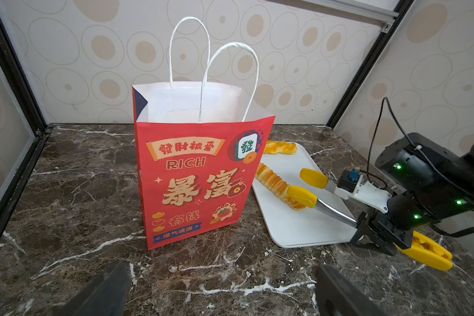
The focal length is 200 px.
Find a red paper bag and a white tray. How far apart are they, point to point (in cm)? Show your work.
Red paper bag: pixel (202, 131), depth ~ 26.4 cm
White tray: pixel (306, 227), depth ~ 50.2 cm
Gap across the image ~ 31.1 cm
Depth gap = 50.2 - 26.4 = 23.8 cm
Total distance = sqrt(gap across the image**2 + depth gap**2) = sqrt(31.1**2 + 23.8**2) = 39.2 cm
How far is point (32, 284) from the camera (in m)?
0.321
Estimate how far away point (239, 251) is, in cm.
42.7
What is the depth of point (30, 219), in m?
0.392
